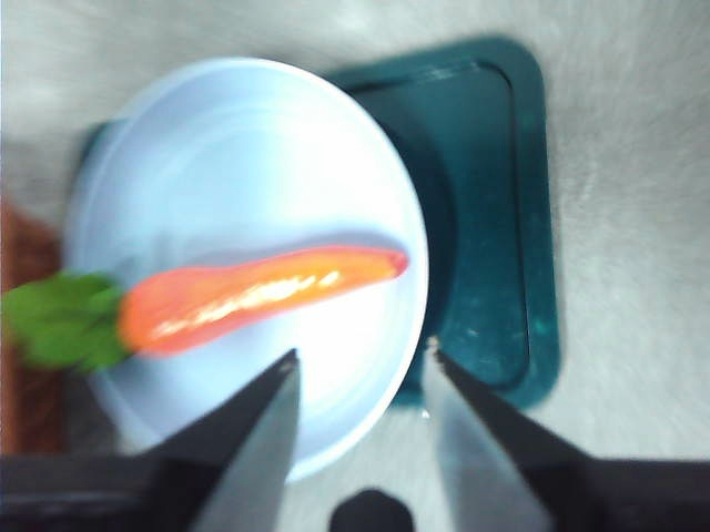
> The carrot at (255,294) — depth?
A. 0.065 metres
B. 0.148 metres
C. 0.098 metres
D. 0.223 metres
D
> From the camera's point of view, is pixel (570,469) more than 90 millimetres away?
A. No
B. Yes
A
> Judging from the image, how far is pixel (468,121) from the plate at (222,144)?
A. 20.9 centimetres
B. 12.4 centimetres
B
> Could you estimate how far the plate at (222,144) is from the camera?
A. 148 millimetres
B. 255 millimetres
B
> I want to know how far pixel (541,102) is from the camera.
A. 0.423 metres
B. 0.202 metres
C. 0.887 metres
B
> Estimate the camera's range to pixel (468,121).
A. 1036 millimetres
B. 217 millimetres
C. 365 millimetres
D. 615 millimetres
B
